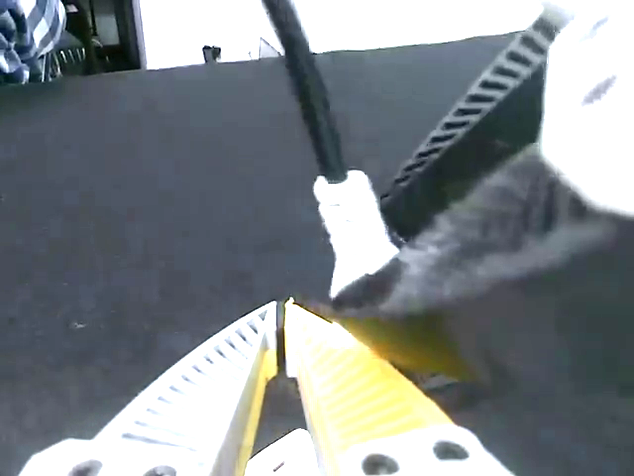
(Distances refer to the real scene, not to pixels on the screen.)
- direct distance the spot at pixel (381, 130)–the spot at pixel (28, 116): 0.282 m.
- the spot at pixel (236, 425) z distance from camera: 0.088 m.
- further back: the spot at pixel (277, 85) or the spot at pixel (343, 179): The spot at pixel (277, 85).
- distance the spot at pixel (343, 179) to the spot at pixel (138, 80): 0.373 m.
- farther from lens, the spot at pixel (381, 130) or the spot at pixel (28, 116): The spot at pixel (381, 130).
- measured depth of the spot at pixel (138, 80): 0.399 m.
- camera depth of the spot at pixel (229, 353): 0.103 m.
